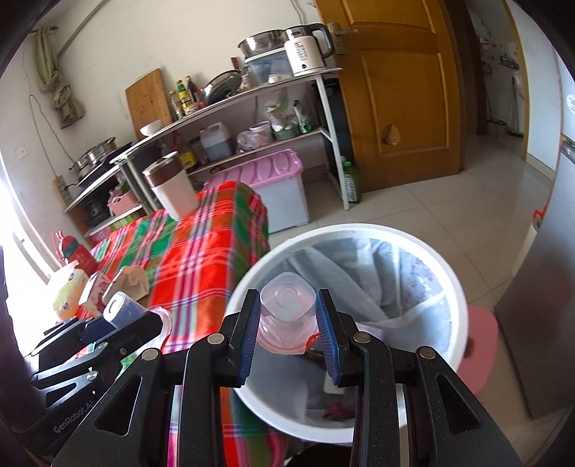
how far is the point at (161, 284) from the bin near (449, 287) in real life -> approx. 370 mm
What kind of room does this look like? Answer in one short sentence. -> It looks like a kitchen with a tiled floor and shelves of cookware.
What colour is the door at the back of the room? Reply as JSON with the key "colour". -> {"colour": "brown"}
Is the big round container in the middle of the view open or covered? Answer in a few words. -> Open at the top
